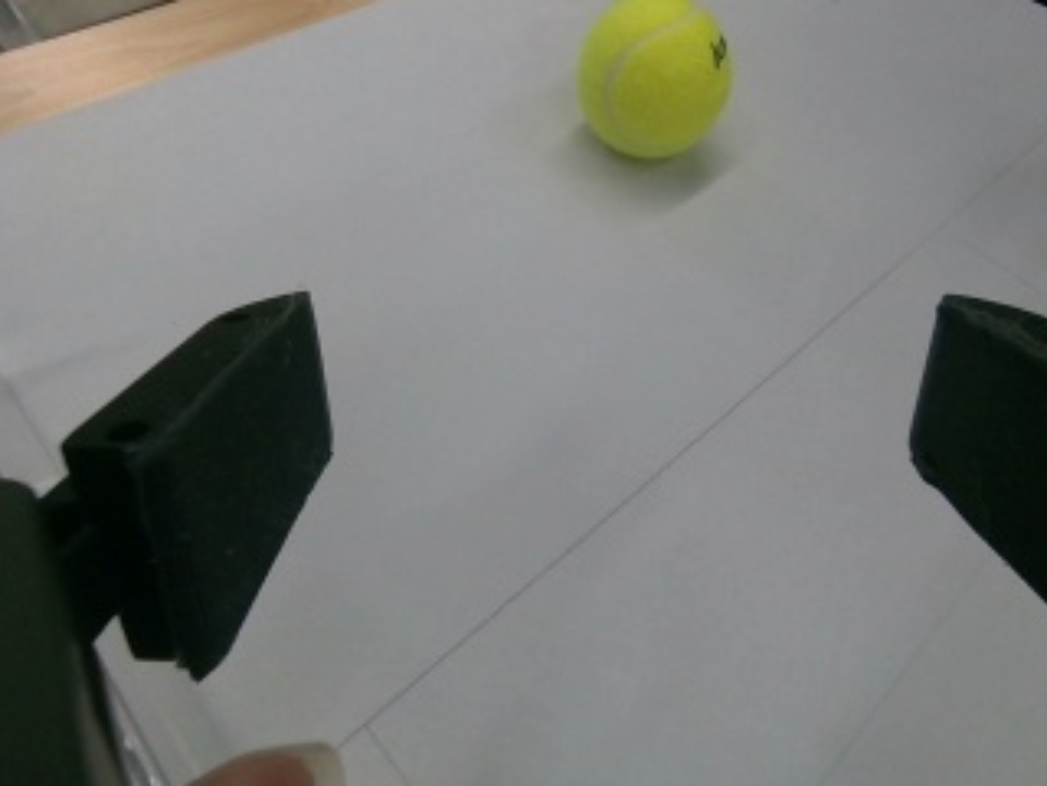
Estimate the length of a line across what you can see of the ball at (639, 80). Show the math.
Real size: about 6.4 cm
Edges: (577, 80), (731, 80)
Size in pixels = 731 - 577 = 154 px
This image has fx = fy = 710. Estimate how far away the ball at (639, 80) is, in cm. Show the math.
Depth = focal length * real size / size in pixels = 710 * 6.4 / 154 = 29.5 cm
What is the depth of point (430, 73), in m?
0.35
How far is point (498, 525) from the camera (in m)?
0.22
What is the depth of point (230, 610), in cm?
7.6
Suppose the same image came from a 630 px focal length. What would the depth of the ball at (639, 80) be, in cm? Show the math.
Depth = focal length * real size / size in pixels = 630 * 6.4 / 154 = 26.2 cm
